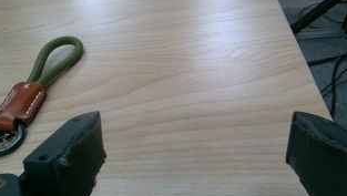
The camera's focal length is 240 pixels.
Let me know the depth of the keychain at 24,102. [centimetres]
16.7 cm
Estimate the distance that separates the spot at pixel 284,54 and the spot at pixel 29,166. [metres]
0.177 m
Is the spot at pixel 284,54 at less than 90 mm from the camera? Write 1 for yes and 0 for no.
0
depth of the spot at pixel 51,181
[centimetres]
6.3 cm
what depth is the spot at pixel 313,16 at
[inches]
46.6 in
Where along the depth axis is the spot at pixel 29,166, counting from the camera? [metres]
0.063 m
